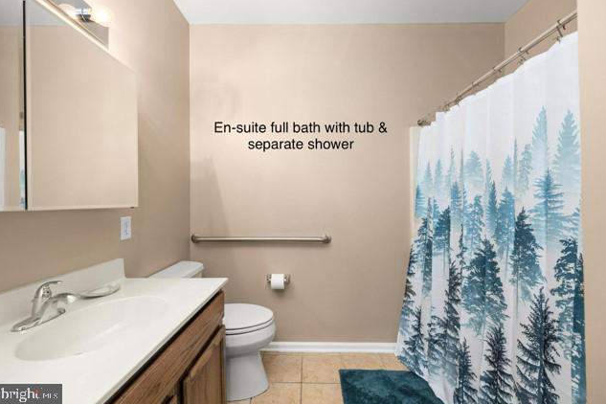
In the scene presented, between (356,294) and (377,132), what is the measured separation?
121 centimetres

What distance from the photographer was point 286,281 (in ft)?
7.14

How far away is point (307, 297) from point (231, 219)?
81 centimetres

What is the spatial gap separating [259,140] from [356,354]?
172 cm

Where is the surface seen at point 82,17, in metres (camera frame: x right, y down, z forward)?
(-0.83, -0.69, 1.12)

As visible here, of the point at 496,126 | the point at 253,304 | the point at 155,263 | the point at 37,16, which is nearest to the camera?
the point at 37,16

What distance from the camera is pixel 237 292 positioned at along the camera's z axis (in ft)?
7.28

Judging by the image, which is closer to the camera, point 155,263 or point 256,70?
point 155,263

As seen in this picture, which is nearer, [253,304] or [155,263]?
[155,263]

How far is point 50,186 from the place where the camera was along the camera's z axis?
37.3 inches

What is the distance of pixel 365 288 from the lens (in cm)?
222

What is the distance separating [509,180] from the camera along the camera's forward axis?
126cm

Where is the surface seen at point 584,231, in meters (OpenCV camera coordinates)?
(0.70, 0.07, 0.74)

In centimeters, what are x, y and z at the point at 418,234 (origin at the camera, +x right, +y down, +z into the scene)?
(79, 22, 204)

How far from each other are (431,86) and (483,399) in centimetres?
195

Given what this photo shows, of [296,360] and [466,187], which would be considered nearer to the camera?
[466,187]

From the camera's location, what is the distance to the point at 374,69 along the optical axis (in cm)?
221

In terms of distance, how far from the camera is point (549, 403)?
42.7 inches

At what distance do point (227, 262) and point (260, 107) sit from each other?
1.18 metres

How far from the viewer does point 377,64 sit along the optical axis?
221 cm

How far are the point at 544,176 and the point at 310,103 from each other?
153 cm

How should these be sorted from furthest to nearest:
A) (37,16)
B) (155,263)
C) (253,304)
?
(253,304) → (155,263) → (37,16)

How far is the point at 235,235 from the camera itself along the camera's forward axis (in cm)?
222
